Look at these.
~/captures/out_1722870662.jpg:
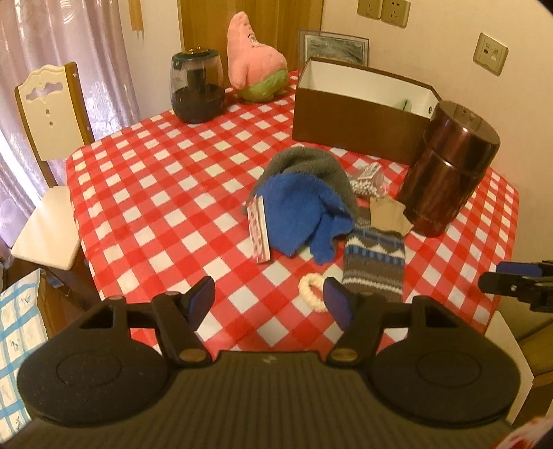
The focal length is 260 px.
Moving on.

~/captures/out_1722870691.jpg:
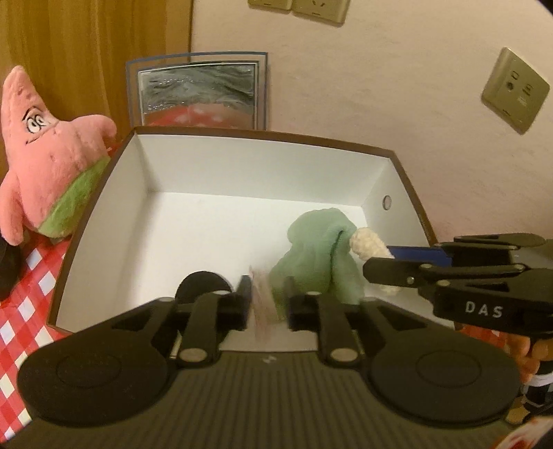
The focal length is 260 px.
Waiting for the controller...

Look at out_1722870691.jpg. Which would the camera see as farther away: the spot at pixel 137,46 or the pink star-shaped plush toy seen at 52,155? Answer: the spot at pixel 137,46
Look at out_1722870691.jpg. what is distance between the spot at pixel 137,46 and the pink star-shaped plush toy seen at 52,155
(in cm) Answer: 26.1cm
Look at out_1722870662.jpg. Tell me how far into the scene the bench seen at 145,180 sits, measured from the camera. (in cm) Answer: 41.9cm
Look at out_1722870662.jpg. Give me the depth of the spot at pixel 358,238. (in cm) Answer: 33.2cm
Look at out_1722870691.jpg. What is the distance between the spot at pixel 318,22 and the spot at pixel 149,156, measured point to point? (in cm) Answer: 30.7cm
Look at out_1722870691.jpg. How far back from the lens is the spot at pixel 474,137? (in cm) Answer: 25.7cm
